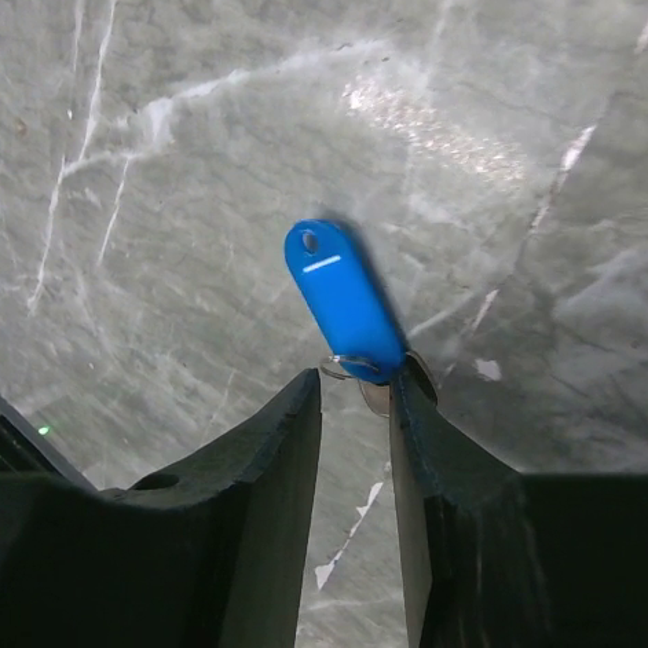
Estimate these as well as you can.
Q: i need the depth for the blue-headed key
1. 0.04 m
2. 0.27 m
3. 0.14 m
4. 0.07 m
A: 3. 0.14 m
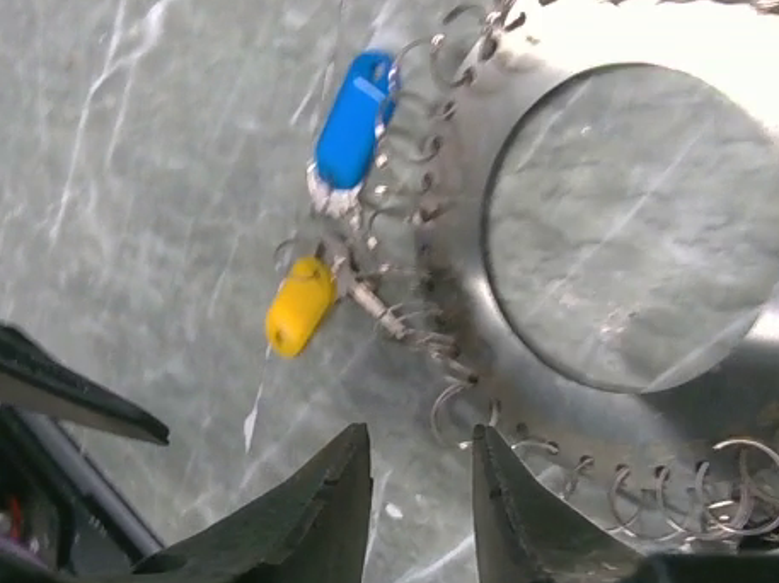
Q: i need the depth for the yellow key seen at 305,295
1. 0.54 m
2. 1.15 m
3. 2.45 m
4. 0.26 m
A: 4. 0.26 m
